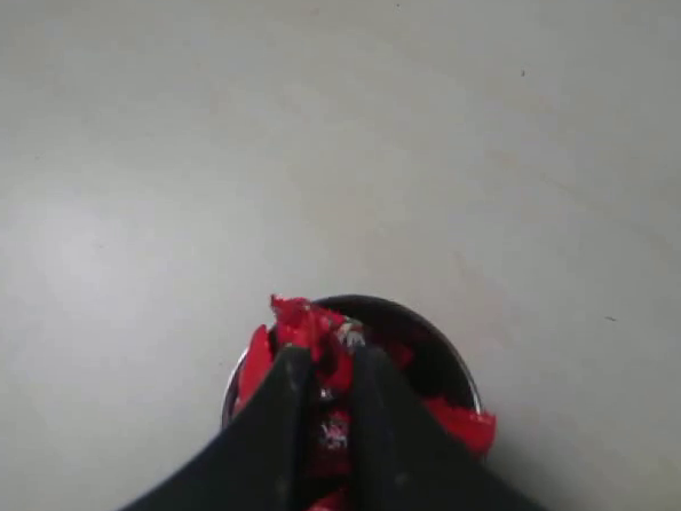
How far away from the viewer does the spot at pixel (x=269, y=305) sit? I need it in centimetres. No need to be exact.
24 cm
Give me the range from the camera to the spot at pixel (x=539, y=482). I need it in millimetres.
205 mm
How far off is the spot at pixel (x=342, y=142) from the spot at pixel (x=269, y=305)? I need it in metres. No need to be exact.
0.09 m
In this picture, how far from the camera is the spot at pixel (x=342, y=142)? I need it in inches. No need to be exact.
11 in
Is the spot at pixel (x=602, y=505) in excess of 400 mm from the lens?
nope
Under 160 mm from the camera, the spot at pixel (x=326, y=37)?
nope
